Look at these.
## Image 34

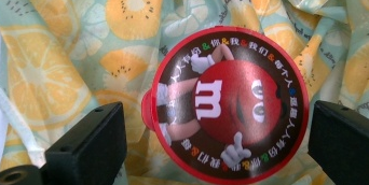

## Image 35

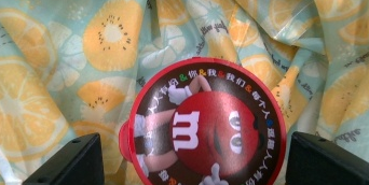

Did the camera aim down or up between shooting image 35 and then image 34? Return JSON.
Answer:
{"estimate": "down"}
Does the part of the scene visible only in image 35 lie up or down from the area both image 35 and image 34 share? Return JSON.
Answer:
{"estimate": "up"}
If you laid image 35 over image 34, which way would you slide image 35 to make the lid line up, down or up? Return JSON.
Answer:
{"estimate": "up"}
